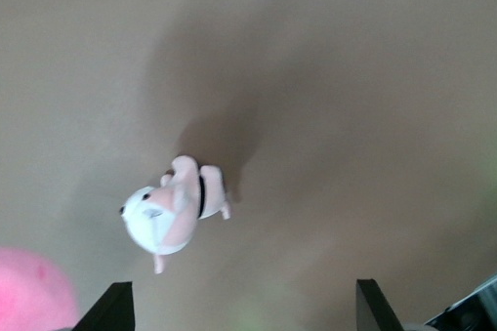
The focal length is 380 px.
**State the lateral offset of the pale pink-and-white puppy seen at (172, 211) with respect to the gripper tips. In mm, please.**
129 mm to the left

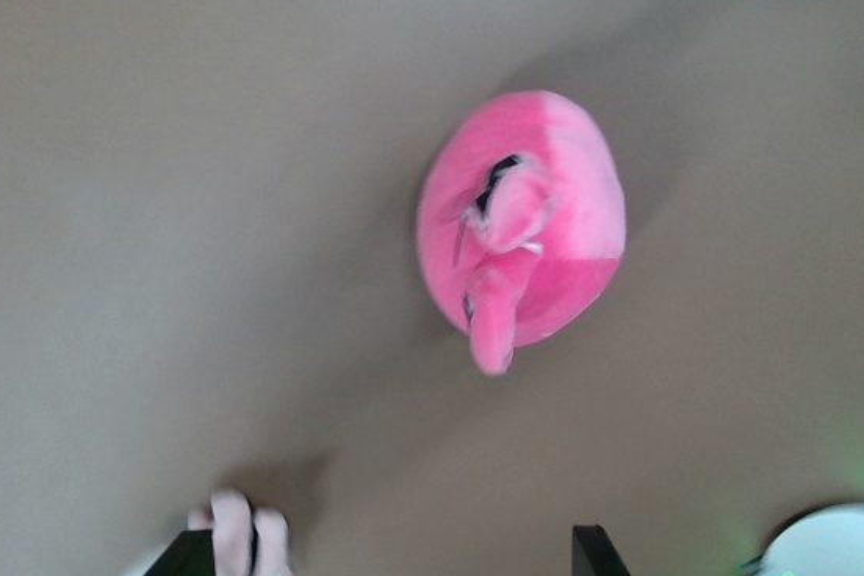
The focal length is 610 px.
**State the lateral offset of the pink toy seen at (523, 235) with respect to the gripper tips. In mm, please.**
62 mm to the right

